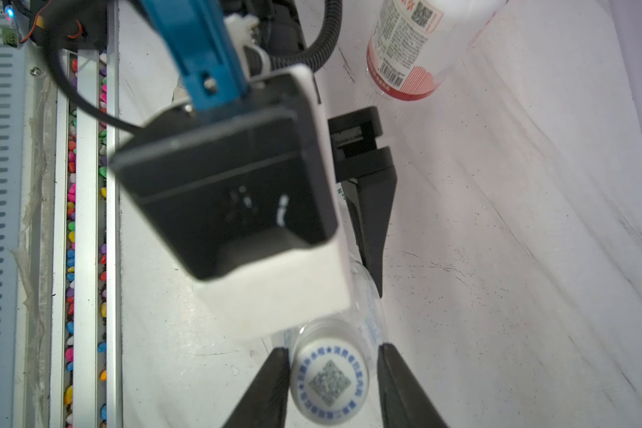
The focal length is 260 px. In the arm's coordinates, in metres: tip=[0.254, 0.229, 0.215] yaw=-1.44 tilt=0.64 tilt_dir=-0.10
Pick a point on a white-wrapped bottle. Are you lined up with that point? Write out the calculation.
White-wrapped bottle: pixel (332, 346)
Where the gripper would land, going straight down: (334, 359)
Error right in the picture ~ -0.001 m
Error up in the picture ~ 0.006 m
Picture right, in the arm's axes = (cos(yaw), sin(yaw)) = (cos(-1.44), sin(-1.44)) = (0.130, -0.991)
Picture up, in the arm's axes = (-sin(yaw), cos(yaw)) = (0.991, 0.130)
Move = error right * picture right + error up * picture up = -0.001 * (0.130, -0.991) + 0.006 * (0.991, 0.130) = (0.006, 0.002) m
Goal = tip + move = (0.254, 0.229) + (0.006, 0.002) = (0.260, 0.231) m
Distance to move = sqrt(0.006**2 + 0.002**2) = 0.006 m
Lined up (within 0.02 m)? 0.006 < 0.02, so yes
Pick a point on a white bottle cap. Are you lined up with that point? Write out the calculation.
White bottle cap: pixel (330, 375)
Where the gripper would land, going straight down: (334, 359)
Error right in the picture ~ -0.002 m
Error up in the picture ~ -0.004 m
Picture right, in the arm's axes = (cos(yaw), sin(yaw)) = (cos(-1.44), sin(-1.44)) = (0.130, -0.991)
Picture up, in the arm's axes = (-sin(yaw), cos(yaw)) = (0.991, 0.130)
Move = error right * picture right + error up * picture up = -0.002 * (0.130, -0.991) + (-0.004) * (0.991, 0.130) = (-0.004, 0.001) m
Goal = tip + move = (0.254, 0.229) + (-0.004, 0.001) = (0.250, 0.230) m
Distance to move = sqrt((-0.004)**2 + 0.001**2) = 0.004 m
Lined up (within 0.02 m)? 0.004 < 0.02, so yes
